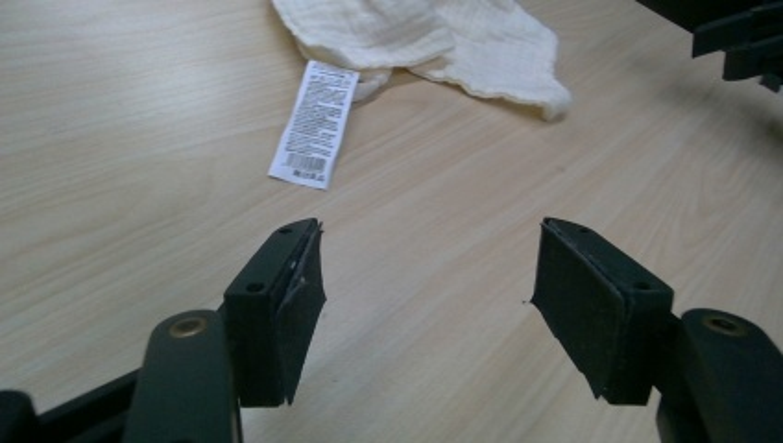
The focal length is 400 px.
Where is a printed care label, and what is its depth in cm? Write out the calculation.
Position in the image: (309, 148)
Edge pixels: (292, 118), (342, 132)
Apparent size = sqrt((342 - 292)^2 + (132 - 118)^2) = 52 px
True size ≈ 2.7 cm
Distance = focal length * true size / apparent size = 400 * 2.7 / 52 = 20.8 cm
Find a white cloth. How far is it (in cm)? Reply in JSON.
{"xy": [473, 43], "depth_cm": 31.7}
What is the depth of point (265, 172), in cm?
19.2
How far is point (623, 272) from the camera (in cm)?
7.4
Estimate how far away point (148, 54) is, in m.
0.221
